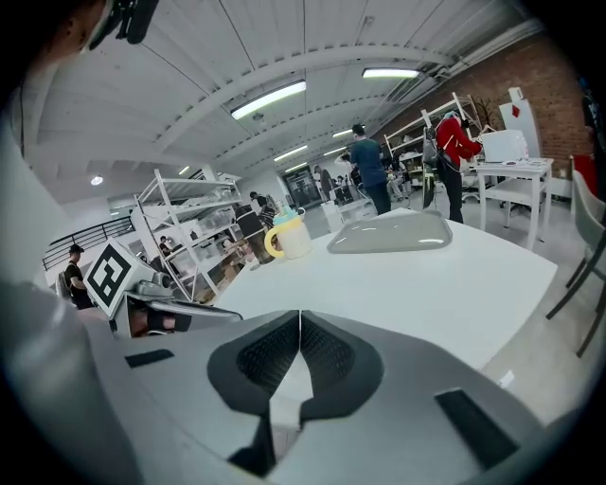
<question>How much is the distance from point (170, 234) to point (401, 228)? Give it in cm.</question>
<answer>Approximately 658.7 cm.</answer>
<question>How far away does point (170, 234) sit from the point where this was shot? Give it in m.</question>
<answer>4.303 m.</answer>
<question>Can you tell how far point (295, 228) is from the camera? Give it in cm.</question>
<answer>49.2 cm.</answer>
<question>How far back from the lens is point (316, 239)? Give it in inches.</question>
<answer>Around 24.7 in.</answer>
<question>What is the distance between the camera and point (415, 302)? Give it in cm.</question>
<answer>Maybe 17.9 cm.</answer>
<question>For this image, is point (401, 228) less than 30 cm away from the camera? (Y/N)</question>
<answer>N</answer>
